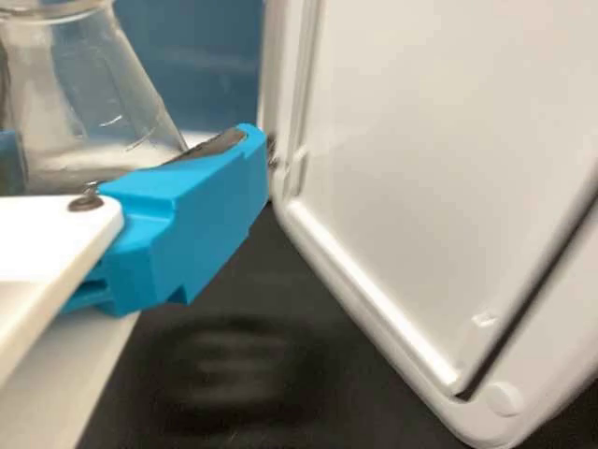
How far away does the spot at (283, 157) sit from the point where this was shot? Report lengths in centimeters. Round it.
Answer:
Approximately 35 centimeters.
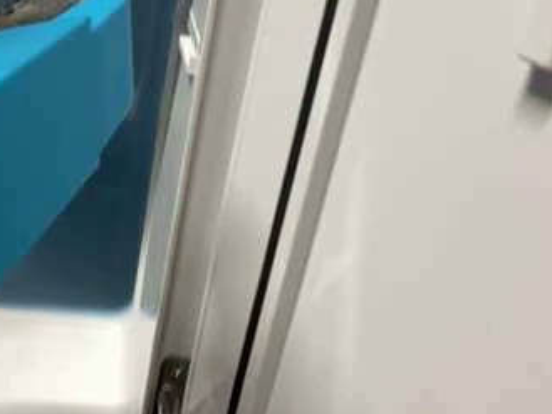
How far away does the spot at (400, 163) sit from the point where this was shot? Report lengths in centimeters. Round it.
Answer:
Approximately 18 centimeters.
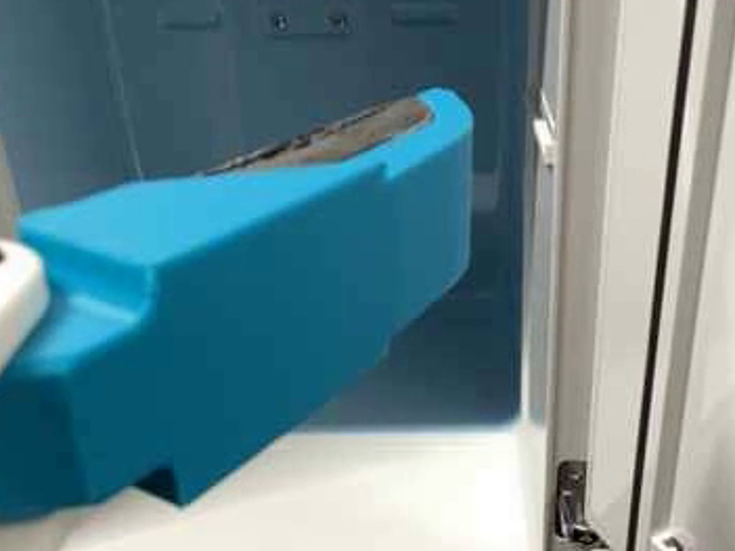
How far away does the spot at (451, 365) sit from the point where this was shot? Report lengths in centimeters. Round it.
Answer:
Approximately 45 centimeters.
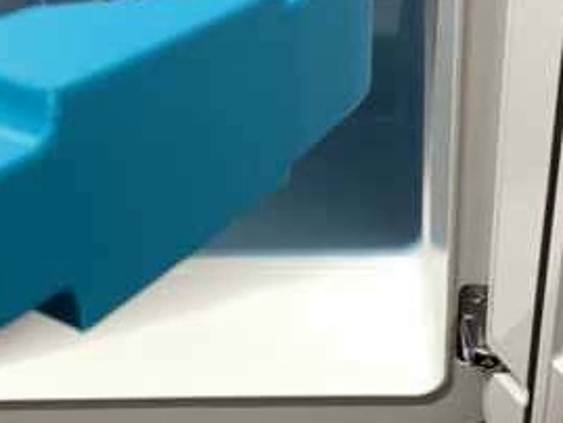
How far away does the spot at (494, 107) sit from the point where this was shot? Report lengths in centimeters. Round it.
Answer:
Approximately 28 centimeters.
